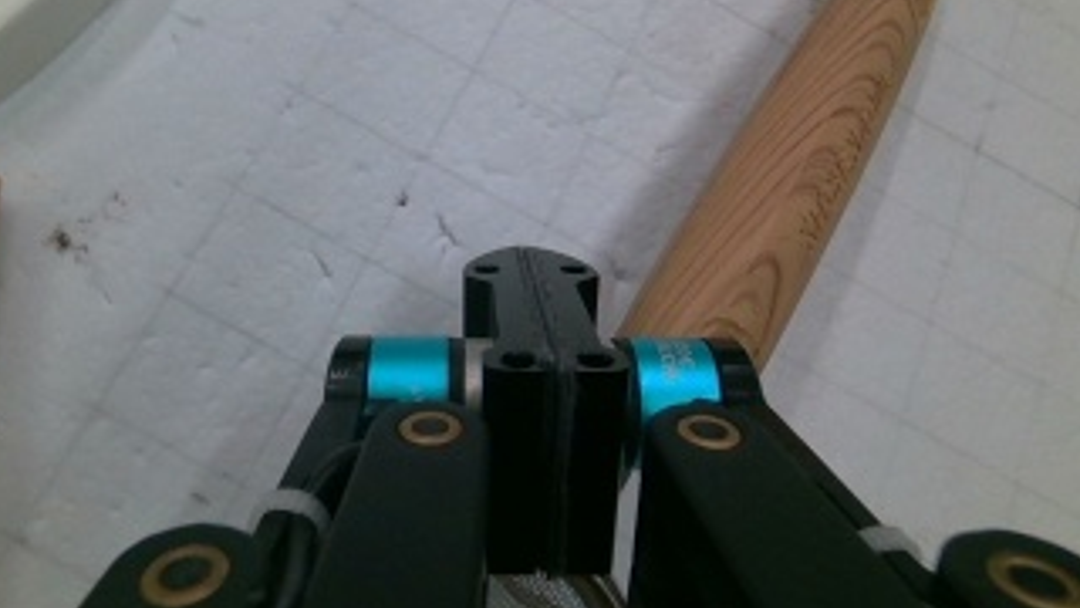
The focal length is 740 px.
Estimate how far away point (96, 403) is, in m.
0.11
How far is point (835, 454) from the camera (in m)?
0.12
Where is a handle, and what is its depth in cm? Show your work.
Position in the image: (801, 160)
Edges: (758, 107), (864, 166)
Size in the image = √((864 − 758)² + (166 − 107)²) = 121 px
Actual size ≈ 2.0 cm
Depth = focal length × actual size ÷ size in the image = 740 × 2.0 ÷ 121 = 12.2 cm
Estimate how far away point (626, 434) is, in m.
0.08
